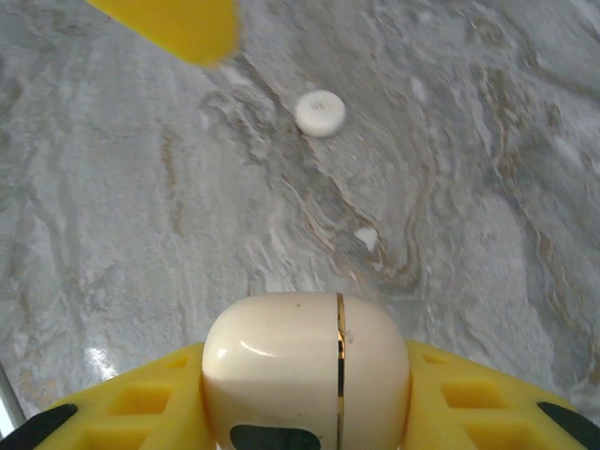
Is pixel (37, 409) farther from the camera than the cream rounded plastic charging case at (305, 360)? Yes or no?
Yes.
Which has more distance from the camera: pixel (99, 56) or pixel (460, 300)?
Pixel (99, 56).
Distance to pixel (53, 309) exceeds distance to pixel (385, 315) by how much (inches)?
~8.7 inches.
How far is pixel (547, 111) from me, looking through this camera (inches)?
~14.6 inches.
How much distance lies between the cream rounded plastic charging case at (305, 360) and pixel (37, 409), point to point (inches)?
~12.0 inches.
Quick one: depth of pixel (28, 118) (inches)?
~14.8 inches.
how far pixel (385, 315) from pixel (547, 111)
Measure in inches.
~15.8 inches.
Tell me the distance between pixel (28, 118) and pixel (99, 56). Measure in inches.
~4.0 inches.
